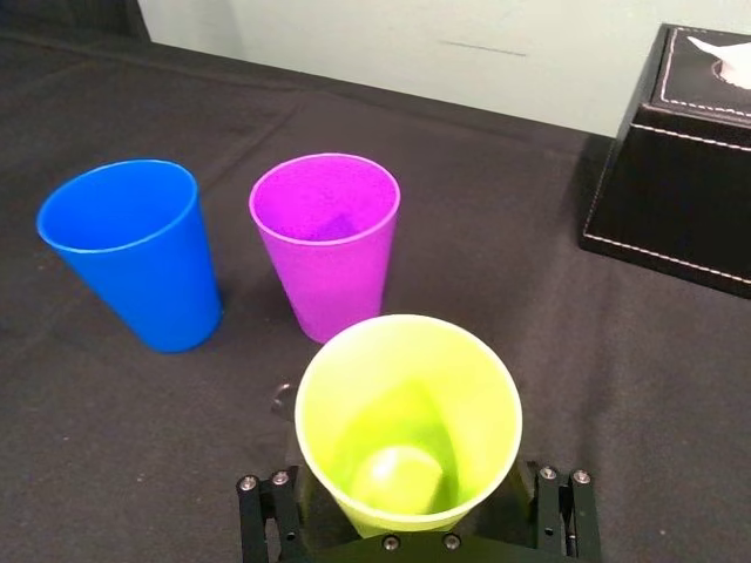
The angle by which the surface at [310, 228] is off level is 87 deg.
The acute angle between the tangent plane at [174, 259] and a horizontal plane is 83 deg.
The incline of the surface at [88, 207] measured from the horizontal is 78 deg.
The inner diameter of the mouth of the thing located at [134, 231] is 6 cm.
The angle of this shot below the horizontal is 47 deg.
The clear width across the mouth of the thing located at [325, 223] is 6 cm.
